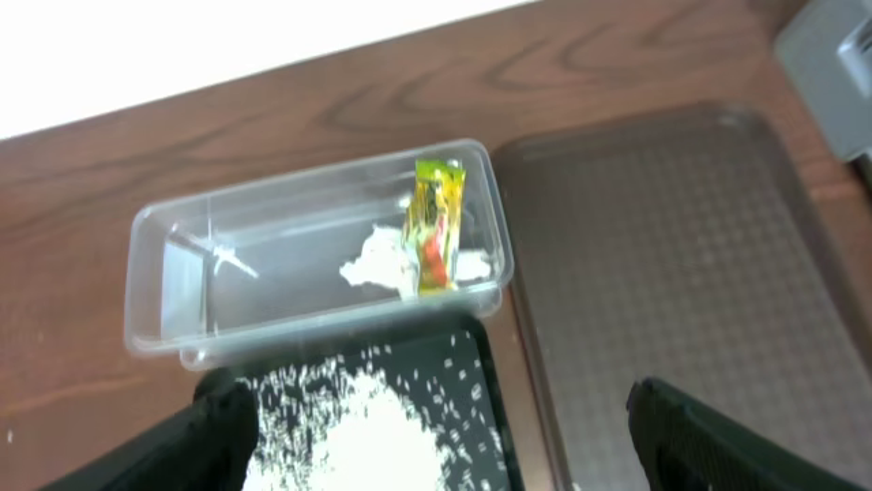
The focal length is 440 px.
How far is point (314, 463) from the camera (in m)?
0.400
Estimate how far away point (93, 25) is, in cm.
46.1
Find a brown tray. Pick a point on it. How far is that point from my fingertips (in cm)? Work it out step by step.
Where the fingertips would meet: at (434, 403), depth ≈ 9.5 cm
Brown tray: at (679, 287), depth ≈ 42.3 cm
Ahead = object depth − fingertip depth = 42.3 − 9.5 = 32.8 cm
Right of the fingertips ≈ 23.1 cm
Down from the fingertips ≈ 0.5 cm
Straight-line distance = √(ahead² + right² + down²) = √(32.8² + 23.1² + 0.5²) = 40.1 cm
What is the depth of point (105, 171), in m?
0.537
